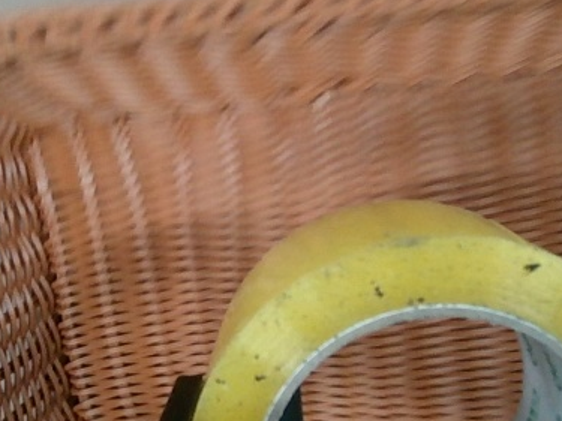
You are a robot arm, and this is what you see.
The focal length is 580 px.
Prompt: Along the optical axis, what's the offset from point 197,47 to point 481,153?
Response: 5.6 cm more distance.

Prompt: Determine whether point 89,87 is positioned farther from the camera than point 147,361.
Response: Nope.

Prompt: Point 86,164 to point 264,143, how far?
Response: The distance is about 8.4 cm.

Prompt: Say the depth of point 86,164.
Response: 27.2 cm.

